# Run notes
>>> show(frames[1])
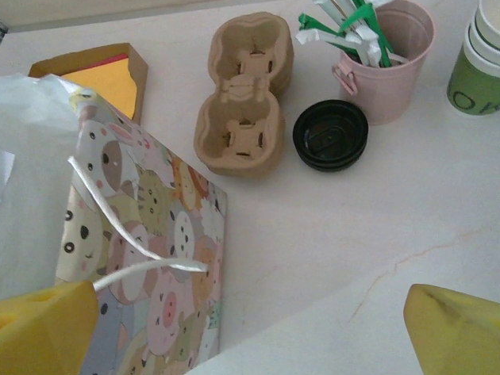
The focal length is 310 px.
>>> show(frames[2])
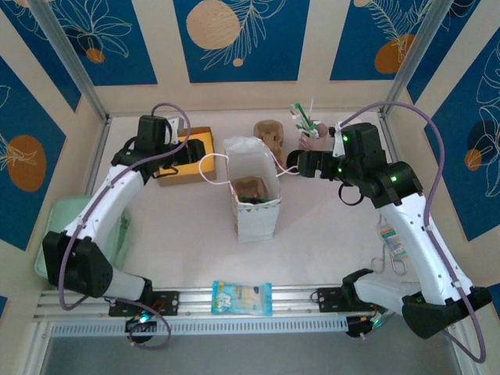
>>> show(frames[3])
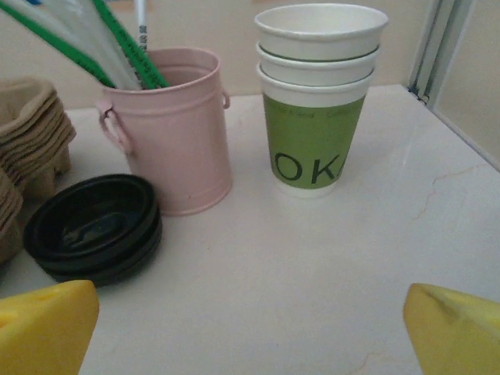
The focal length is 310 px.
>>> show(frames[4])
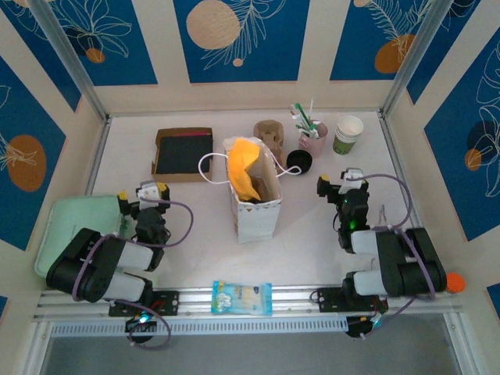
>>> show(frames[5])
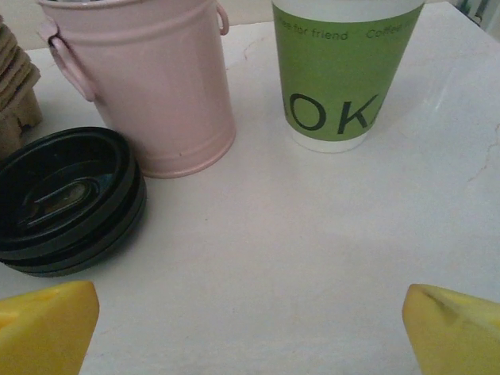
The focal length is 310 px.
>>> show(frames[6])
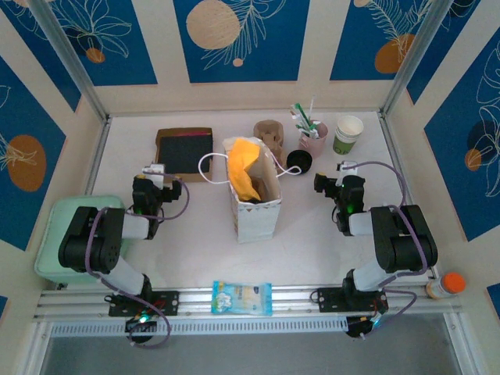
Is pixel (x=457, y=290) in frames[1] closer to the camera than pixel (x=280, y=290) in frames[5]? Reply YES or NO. NO
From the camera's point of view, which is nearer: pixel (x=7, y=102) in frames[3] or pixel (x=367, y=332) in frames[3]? pixel (x=367, y=332) in frames[3]
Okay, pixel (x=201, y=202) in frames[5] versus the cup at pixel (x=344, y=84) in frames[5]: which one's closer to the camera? cup at pixel (x=344, y=84) in frames[5]
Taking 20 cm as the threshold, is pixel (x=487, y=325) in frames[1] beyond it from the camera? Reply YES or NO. NO
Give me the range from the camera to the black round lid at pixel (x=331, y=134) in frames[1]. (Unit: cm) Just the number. 39.8
